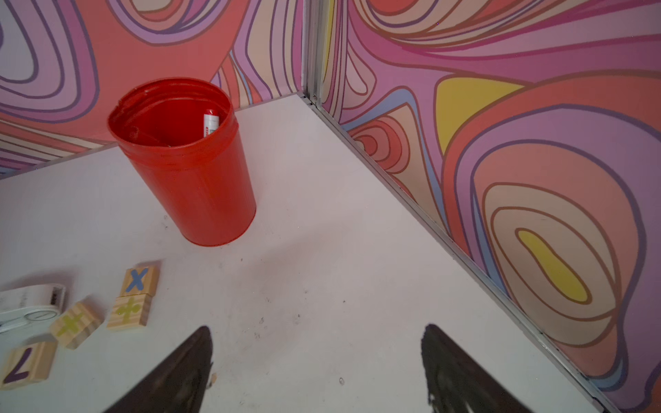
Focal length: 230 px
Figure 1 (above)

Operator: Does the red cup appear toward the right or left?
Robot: left
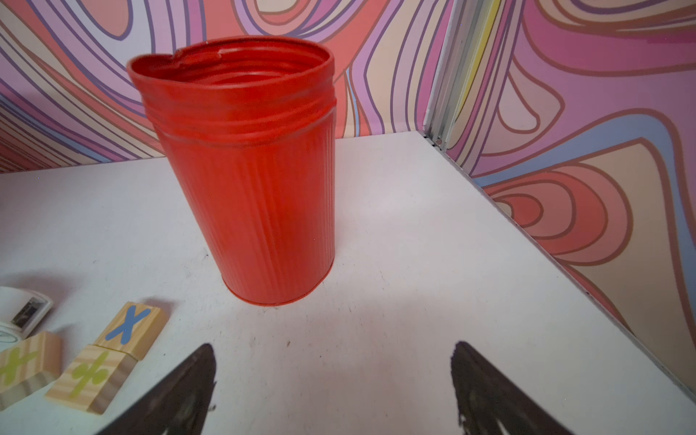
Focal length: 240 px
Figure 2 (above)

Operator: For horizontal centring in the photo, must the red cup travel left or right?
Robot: right
